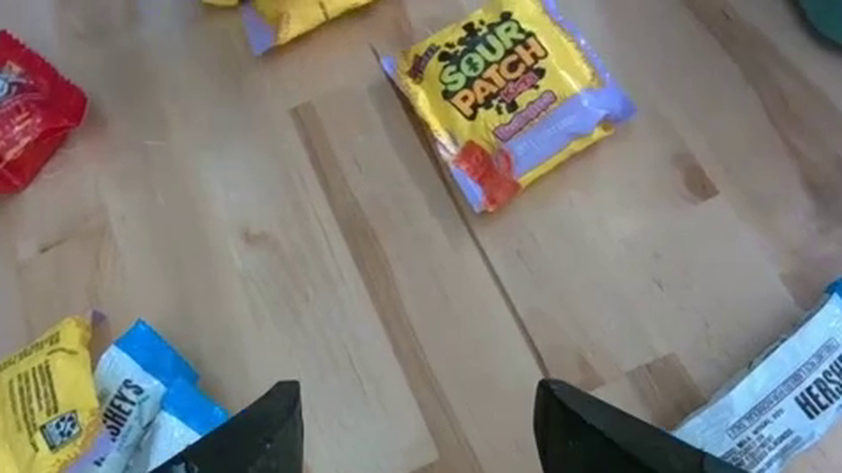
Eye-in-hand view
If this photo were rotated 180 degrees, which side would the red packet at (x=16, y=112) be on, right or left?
right
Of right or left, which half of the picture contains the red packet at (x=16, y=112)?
left
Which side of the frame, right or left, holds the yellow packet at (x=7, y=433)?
left
